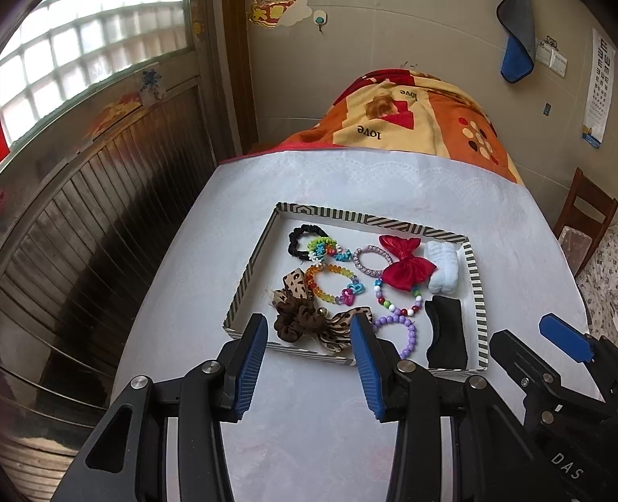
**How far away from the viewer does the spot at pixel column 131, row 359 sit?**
Around 25.5 cm.

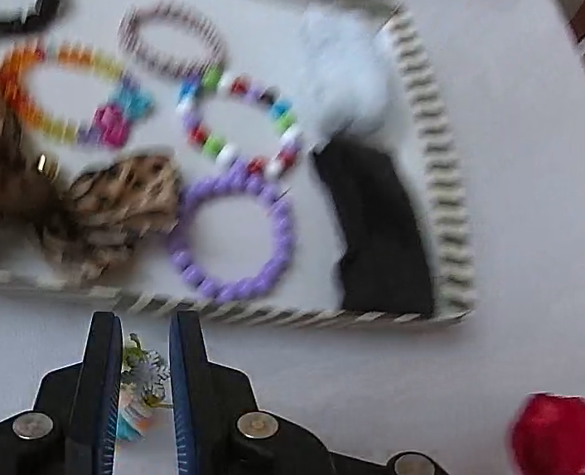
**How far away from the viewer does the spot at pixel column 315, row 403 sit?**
Around 24.5 cm.

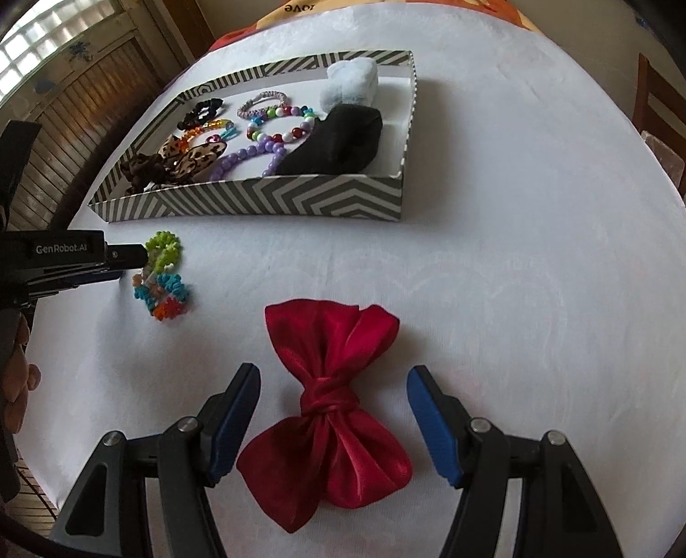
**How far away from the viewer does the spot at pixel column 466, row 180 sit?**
Around 16.8 cm.

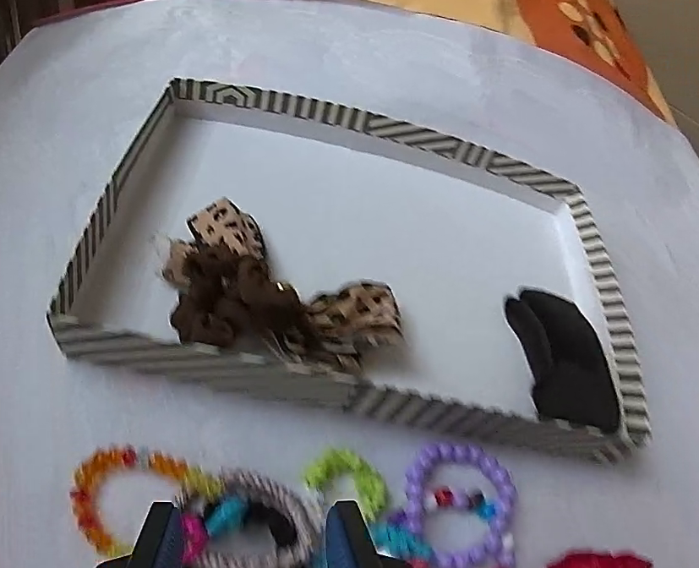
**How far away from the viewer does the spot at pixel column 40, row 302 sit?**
Around 24.4 cm.

